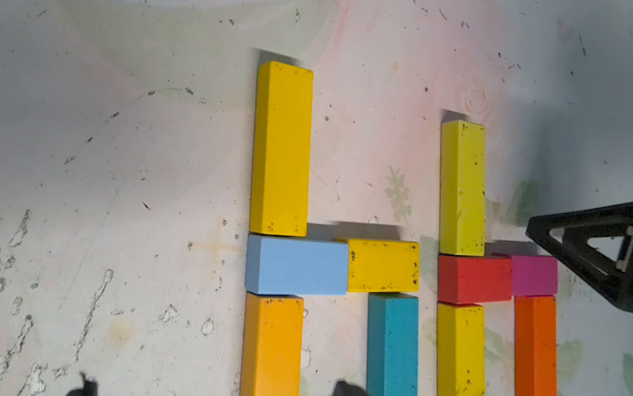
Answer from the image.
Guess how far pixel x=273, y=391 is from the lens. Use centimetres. 22.1
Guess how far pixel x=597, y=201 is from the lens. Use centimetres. 45.2
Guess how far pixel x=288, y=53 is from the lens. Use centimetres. 24.1
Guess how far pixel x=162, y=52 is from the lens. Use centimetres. 19.3
